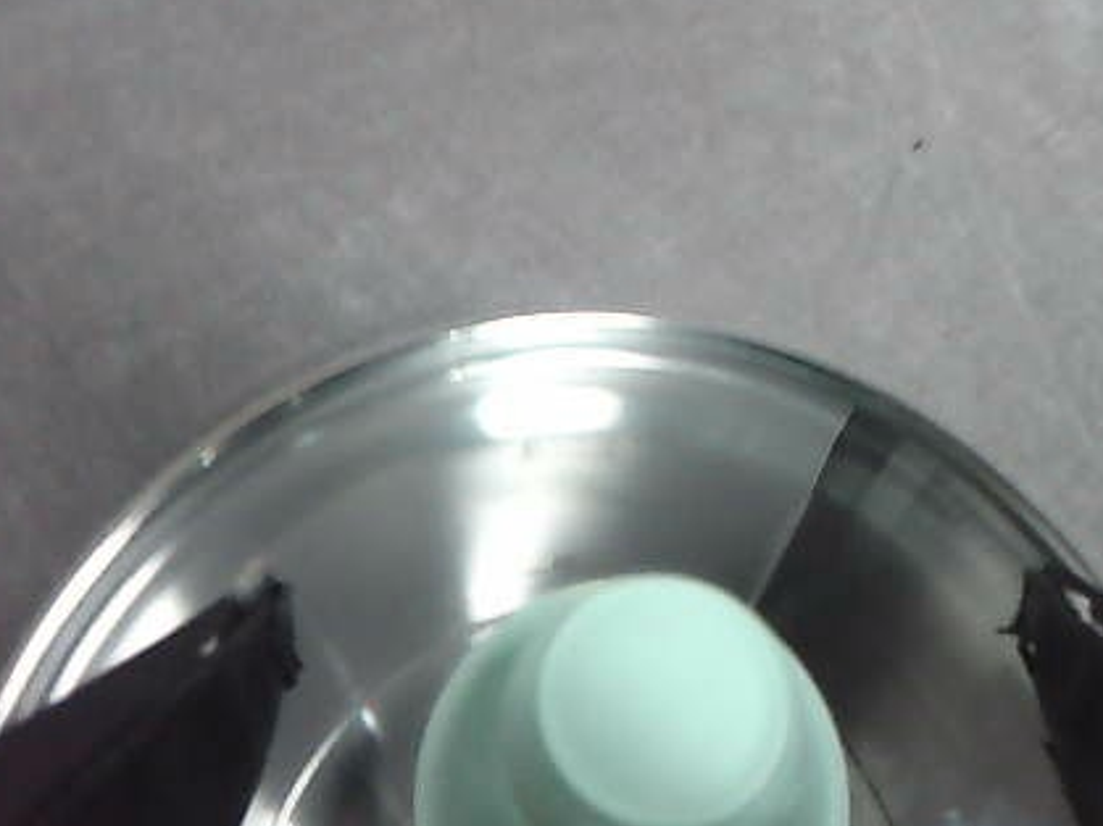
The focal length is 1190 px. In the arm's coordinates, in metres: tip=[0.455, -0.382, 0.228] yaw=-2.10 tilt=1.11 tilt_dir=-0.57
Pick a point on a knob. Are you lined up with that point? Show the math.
Knob: at (633, 761)
Where the gripper would land if lowered straight down: (666, 628)
Gap right in the picture: about -0.003 m
Gap up in the picture: about -0.012 m
Picture right, in the arm's axes = (cos(yaw), sin(yaw)) = (cos(-2.10), sin(-2.10)) = (-0.505, -0.863)
Picture up, in the arm's axes = (-sin(yaw), cos(yaw)) = (0.863, -0.505)
Move = gap right * picture right + gap up * picture up = -0.003 * (-0.505, -0.863) + (-0.012) * (0.863, -0.505) = (-0.009, 0.009) m
New position = tip + move = (0.455, -0.382) + (-0.009, 0.009) = (0.446, -0.373) m
Distance to move = sqrt((-0.009)^2 + 0.009^2) = 0.013 m
Lined up (within 0.02 m)? 0.013 < 0.02, so yes
